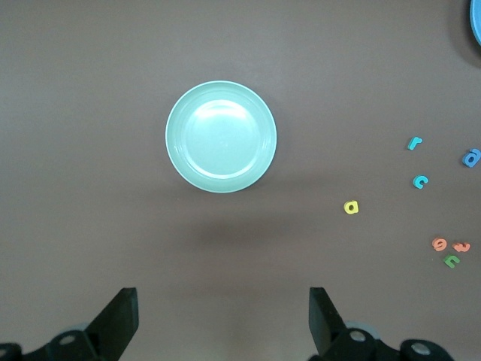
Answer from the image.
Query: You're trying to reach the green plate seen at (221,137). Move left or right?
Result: left
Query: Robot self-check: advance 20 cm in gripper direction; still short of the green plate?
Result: yes
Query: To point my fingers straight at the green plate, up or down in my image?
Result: up
